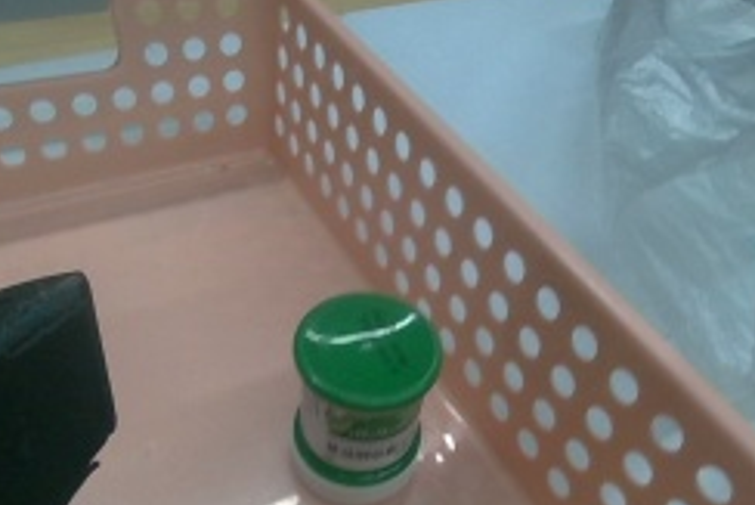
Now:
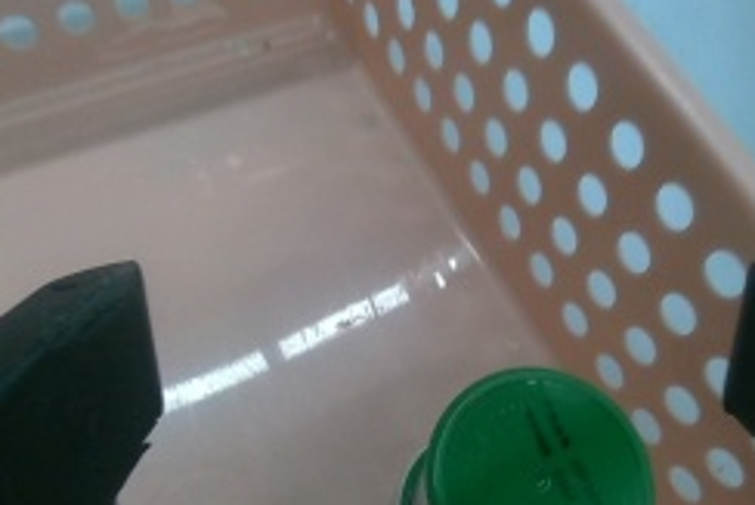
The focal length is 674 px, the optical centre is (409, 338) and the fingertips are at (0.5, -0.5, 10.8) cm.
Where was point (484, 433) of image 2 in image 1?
[332, 324]
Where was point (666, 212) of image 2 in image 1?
[451, 206]
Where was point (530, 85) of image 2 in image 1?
[379, 154]
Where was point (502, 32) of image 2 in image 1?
[362, 127]
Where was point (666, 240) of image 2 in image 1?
[454, 224]
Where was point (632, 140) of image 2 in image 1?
[429, 169]
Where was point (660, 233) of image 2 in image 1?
[451, 221]
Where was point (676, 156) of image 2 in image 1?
[451, 171]
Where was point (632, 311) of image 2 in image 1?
[450, 285]
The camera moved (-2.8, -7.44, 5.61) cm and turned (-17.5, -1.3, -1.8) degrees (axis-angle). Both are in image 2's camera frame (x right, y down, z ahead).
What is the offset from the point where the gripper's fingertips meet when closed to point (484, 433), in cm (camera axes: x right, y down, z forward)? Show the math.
Match in image 1: (332, 324)
Lens distortion: small
Without the rotation = (332, 324) rotated by (17.5, 1.3, 1.8) degrees = (348, 108)
Disparity in y = 108 - 433 = -325 px
Pixels from centre = 108 - 338 = -230 px
Depth = (focal length * move down - pixels from centre * move ahead) / disparity = (674 * (-7.44) - (-230) * 5.61) / (-325) = (-5014.56 - (-1290.3)) / (-325) = -3724.26 / (-325) = 11.5 cm
Right of the camera = (x - centre x) * depth / focal length = (484 - 409) * 11.5 / 674 = 1.3 cm
Down from the camera = (y - centre y) * depth / focal length = (433 - 338) * 11.5 / 674 = 1.6 cm
Offset = (right, down, depth) - fingertips = (1.3, 1.6, 11.5) - (0.5, -0.5, 10.8) = (0.8, 2.1, 0.7) cm
Between the fingers? no
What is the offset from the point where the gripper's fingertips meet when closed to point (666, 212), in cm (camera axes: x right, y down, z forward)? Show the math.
Match in image 1: (451, 206)
Lens distortion: small
Without the rotation = (451, 206) rotated by (17.5, 1.3, 1.8) degrees = (480, -28)
Disparity in y = -28 - 212 = -240 px
Pixels from centre = -28 - 338 = -366 px
Depth = (focal length * move down - pixels from centre * move ahead) / disparity = (674 * (-7.44) - (-366) * 5.61) / (-240) = (-5014.56 - (-2053.26)) / (-240) = -2961.3 / (-240) = 12.3 cm
Right of the camera = (x - centre x) * depth / focal length = (666 - 409) * 12.3 / 674 = 4.7 cm
Down from the camera = (y - centre y) * depth / focal length = (212 - 338) * 12.3 / 674 = -2.3 cm
Offset = (right, down, depth) - fingertips = (4.7, -2.3, 12.3) - (0.5, -0.5, 10.8) = (4.2, -1.8, 1.5) cm
Between the fingers? no
